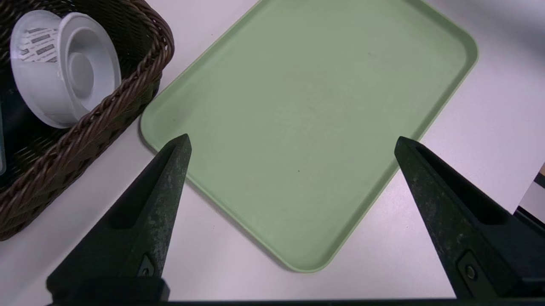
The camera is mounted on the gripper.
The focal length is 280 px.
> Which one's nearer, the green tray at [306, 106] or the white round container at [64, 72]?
Closer: the white round container
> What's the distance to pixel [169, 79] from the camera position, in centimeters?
Depth: 34.3 cm.
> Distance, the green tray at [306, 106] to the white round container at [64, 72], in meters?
Somewhere around 0.244 m.
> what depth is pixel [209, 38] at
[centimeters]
Estimated at 35.8 cm.
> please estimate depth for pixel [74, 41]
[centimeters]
The camera is 24.5 cm from pixel [74, 41].
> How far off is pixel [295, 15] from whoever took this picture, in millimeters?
Depth: 370 mm.
